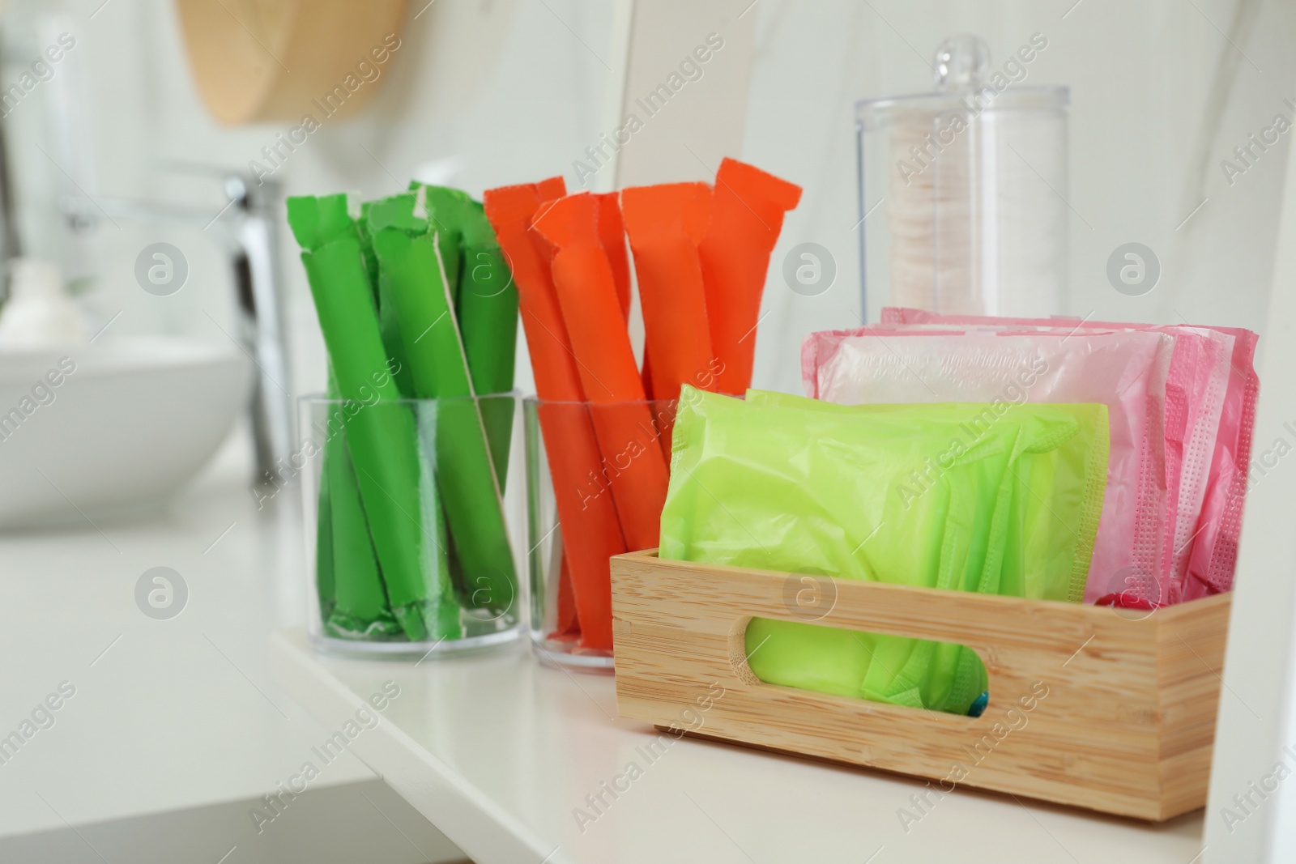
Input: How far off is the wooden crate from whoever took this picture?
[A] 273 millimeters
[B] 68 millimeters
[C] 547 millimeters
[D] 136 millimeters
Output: C
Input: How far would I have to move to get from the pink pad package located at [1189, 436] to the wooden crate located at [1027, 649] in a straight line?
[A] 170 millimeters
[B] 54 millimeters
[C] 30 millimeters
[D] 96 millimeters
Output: D
